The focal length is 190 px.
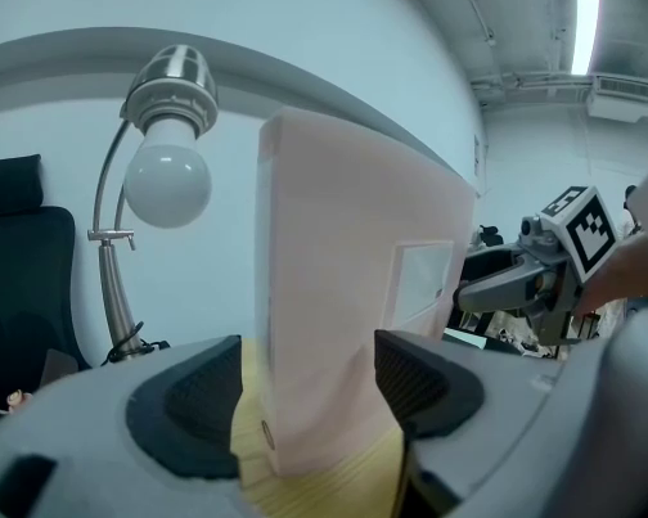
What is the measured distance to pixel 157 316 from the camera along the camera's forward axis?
0.534 meters

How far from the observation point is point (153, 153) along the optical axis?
6.3 cm

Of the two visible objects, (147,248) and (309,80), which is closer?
(147,248)

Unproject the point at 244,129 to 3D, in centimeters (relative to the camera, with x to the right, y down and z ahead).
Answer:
(-26.9, -45.2, 55.5)

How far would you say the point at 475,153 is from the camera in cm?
203.9

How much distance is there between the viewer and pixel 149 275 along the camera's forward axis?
1.609ft

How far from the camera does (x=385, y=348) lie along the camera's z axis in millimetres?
86

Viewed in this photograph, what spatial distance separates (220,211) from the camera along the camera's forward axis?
0.592 m

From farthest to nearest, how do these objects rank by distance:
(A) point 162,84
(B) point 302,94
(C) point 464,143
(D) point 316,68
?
1. (C) point 464,143
2. (B) point 302,94
3. (D) point 316,68
4. (A) point 162,84

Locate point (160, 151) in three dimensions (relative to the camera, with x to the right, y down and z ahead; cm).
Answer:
(-7.7, -5.0, 6.5)

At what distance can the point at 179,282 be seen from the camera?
561 millimetres

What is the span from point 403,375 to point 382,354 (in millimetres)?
17

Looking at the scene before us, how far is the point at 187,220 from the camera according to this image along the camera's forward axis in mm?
87

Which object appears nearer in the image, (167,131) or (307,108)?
(167,131)

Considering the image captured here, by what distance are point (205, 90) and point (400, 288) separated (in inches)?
6.42

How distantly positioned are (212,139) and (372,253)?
0.677 metres

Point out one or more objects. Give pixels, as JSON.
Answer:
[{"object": "box", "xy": [338, 303]}]

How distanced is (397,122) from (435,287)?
3.445 feet
